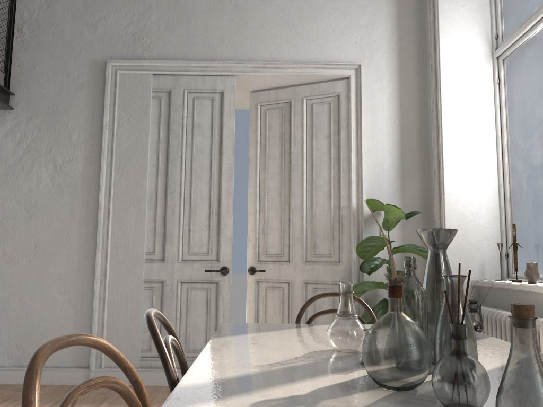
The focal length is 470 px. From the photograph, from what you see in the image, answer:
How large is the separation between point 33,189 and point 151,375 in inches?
78.1

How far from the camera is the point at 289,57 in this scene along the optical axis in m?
4.45

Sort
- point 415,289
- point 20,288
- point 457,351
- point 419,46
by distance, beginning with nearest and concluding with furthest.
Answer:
point 457,351, point 415,289, point 20,288, point 419,46

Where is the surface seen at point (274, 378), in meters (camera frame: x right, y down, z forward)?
(0.01, 0.42, 1.15)

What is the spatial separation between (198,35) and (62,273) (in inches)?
99.1

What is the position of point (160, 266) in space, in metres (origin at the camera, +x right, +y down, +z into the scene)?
(-0.99, 0.53, 4.22)

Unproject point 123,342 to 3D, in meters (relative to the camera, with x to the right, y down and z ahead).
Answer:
(-1.30, 1.18, 4.13)

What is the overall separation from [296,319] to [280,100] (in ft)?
9.52

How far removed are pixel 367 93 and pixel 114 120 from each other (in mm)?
2363

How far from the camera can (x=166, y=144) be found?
438 centimetres

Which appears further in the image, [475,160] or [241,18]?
[241,18]

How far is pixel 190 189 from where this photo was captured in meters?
4.33

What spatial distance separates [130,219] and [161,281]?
0.62 metres

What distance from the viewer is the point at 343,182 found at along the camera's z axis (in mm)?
4349

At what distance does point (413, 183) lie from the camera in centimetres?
432

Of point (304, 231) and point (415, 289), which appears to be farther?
point (304, 231)

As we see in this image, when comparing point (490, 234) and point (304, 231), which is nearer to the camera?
point (490, 234)

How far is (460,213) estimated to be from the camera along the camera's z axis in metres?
3.92

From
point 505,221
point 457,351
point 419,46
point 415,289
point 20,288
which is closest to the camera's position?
point 457,351

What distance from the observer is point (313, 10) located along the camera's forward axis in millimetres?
4508

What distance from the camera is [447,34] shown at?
13.5 ft

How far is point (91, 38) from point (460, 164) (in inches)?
140

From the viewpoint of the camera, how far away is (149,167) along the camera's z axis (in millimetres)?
4352
